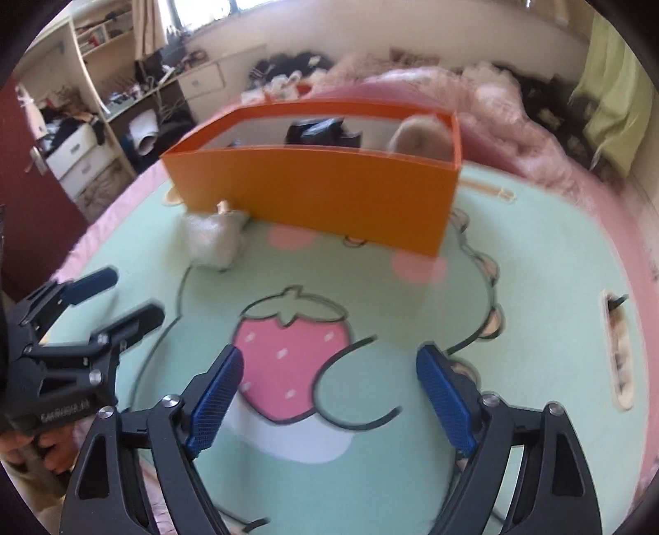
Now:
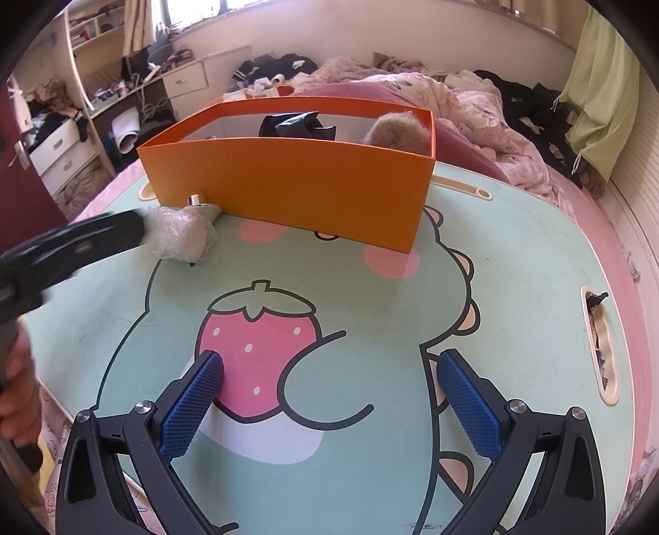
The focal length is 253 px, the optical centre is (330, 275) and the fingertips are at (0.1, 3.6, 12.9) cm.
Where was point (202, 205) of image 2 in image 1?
[231, 212]
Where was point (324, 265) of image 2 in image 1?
[353, 271]
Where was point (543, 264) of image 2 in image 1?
[565, 267]
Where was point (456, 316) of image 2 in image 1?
[480, 321]
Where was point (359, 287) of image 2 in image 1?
[388, 293]
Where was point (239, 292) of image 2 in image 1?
[272, 299]
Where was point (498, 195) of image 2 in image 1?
[520, 196]
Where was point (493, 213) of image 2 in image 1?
[516, 215]
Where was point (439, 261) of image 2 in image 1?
[463, 266]
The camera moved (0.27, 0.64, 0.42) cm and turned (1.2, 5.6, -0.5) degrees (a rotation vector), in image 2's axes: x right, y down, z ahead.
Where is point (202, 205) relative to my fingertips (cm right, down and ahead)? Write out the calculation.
Match in image 1: (231, 212)
Lens distortion: too large to triangulate
Estimated depth ≈ 14.7 cm
Right of the camera ≈ -8.4 cm
Down from the camera ≈ -4.6 cm
From the fingertips = (right, down, depth) - fingertips = (-8.4, -4.6, 14.7) - (0.1, 3.6, 12.9) = (-8.5, -8.2, 1.8) cm
Would the fingertips close on that exact spot? no
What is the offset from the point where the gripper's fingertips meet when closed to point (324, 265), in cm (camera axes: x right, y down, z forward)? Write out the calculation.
Match in image 1: (353, 271)
Lens distortion: small
Corrected for the turn = (353, 271) rotated by (-1.2, -5.6, 0.5) degrees = (328, 276)
Shift in y = 276 - 265 = 11 px
Pixels from centre = 276 - 275 = 1 px
Depth = (focal length · move down - pixels from centre · move ahead) / shift = (253 · 0.64 - 1 · 0.42) / 11 = (161.92 - 0.42) / 11 = 161.5 / 11 = 14.7 cm
Right of the camera = (x - centre x) · depth / focal length = (324 - 330) · 14.7 / 253 = -0.3 cm
Down from the camera = (y - centre y) · depth / focal length = (265 - 275) · 14.7 / 253 = -0.6 cm
From the fingertips = (right, down, depth) - fingertips = (-0.3, -0.6, 14.7) - (0.1, 3.6, 12.9) = (-0.4, -4.2, 1.8) cm
Would the fingertips close on that exact spot? no
